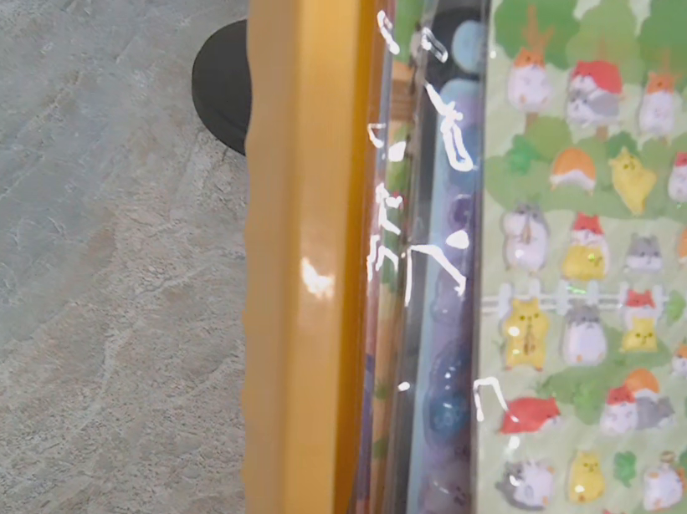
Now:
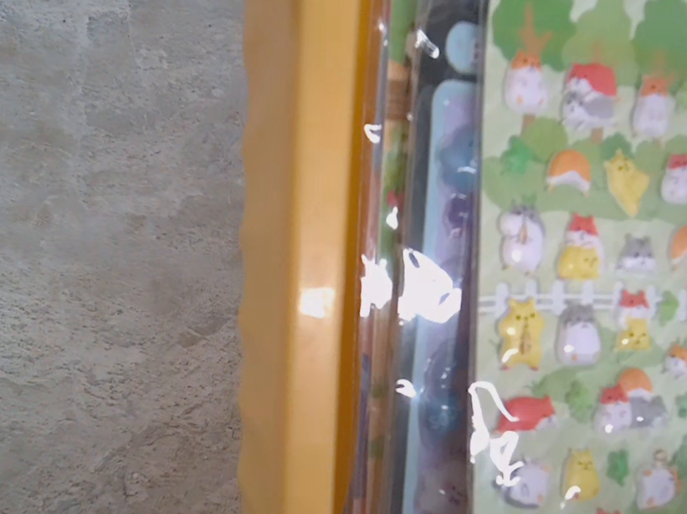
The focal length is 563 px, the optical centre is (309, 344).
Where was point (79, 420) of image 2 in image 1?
out of view
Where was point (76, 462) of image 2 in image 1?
out of view
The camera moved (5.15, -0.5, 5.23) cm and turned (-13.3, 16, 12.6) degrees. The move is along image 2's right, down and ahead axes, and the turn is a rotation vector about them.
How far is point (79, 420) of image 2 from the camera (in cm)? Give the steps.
In image 1: out of view, so can't triangulate
Depth ≈ 18.4 cm
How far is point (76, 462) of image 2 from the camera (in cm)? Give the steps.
In image 1: out of view, so can't triangulate
Depth ≈ 18.0 cm
